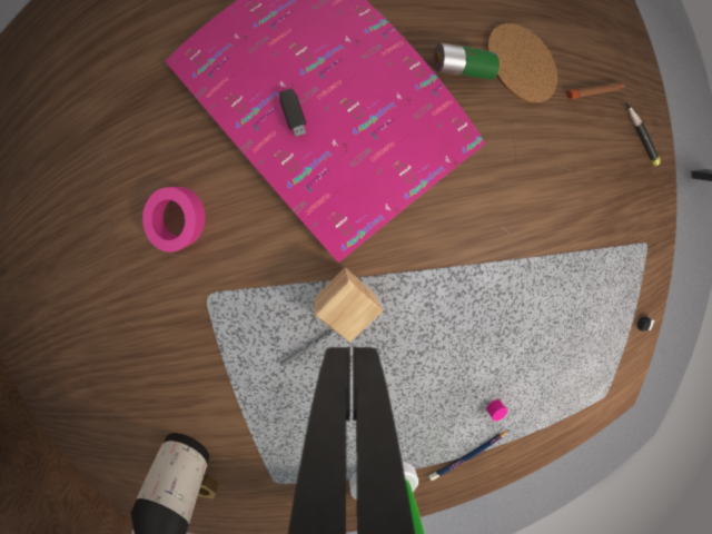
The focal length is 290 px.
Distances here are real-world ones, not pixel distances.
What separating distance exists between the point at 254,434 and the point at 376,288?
0.216m

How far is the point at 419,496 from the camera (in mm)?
349

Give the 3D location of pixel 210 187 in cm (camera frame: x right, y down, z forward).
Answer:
(-11.5, -6.3, 20.7)

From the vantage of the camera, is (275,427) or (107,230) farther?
(275,427)

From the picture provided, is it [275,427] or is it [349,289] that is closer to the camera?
[349,289]

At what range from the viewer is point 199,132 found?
7.61 inches

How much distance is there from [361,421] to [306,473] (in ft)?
0.070

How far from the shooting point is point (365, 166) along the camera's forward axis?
20.5 centimetres

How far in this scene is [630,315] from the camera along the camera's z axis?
11.92 inches

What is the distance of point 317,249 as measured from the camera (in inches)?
9.06

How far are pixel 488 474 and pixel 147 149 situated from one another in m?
0.608

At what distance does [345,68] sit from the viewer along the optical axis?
182mm

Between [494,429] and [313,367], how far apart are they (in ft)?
0.862

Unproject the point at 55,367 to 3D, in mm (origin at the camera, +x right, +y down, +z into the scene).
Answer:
(-415, 139, 231)

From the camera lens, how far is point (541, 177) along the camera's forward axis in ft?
0.762

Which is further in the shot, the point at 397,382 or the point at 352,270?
the point at 397,382

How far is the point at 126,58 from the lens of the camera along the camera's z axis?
6.29 inches
